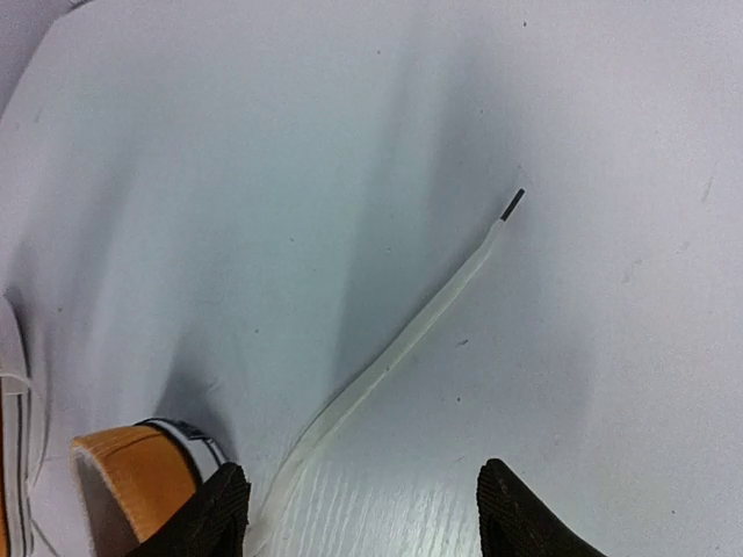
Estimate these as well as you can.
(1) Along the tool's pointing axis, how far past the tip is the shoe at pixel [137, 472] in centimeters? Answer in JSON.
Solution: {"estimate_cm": 2.4}
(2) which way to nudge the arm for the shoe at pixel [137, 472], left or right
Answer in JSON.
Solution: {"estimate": "left"}
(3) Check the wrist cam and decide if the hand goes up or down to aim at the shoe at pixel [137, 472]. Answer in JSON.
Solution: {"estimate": "down"}
